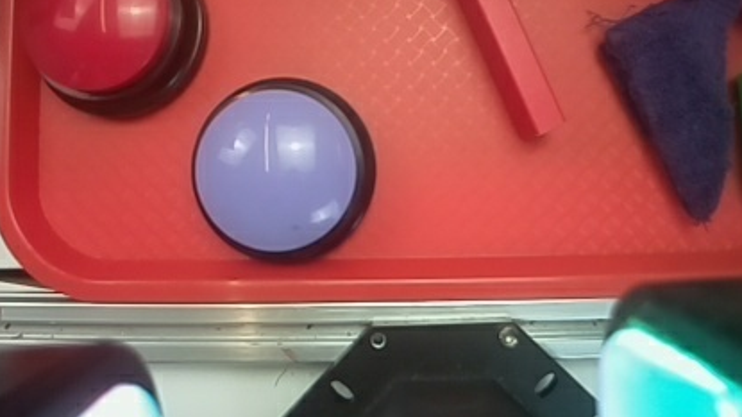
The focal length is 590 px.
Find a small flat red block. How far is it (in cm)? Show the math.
Location: (505, 38)
Edge pixels: (481, 51), (523, 32)
Apparent size = √((523 - 481)² + (51 - 32)²) = 46 px
Real size ≈ 2.1 cm
Depth = focal length · real size / apparent size = 590 · 2.1 / 46 = 26.9 cm
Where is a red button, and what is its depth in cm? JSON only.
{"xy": [99, 17], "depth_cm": 25.6}
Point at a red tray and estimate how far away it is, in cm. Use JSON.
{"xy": [421, 221], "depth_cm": 28.7}
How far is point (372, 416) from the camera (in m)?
0.25
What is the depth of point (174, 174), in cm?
28.7
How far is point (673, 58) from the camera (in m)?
0.27
